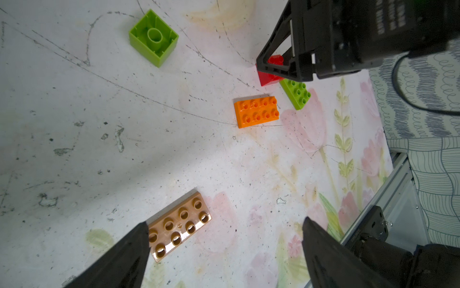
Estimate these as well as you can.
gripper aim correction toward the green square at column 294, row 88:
Right 106 millimeters, then up 42 millimeters.
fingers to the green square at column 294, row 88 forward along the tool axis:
196 millimeters.
